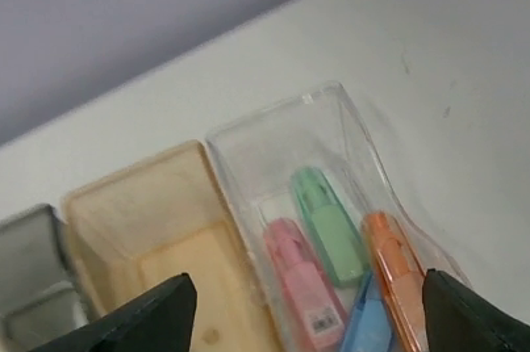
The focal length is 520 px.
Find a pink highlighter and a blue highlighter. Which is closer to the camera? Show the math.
Pink highlighter: pixel (301, 284), depth: about 27.8 cm
Blue highlighter: pixel (363, 339), depth: about 25.0 cm
Compare the depths: 25.0 < 27.8
Closer: blue highlighter
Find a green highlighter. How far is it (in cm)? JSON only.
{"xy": [326, 225], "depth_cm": 29.9}
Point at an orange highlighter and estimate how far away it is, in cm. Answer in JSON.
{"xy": [392, 280], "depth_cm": 25.4}
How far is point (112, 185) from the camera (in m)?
0.280
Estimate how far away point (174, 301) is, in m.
0.132
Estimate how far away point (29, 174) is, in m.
0.380
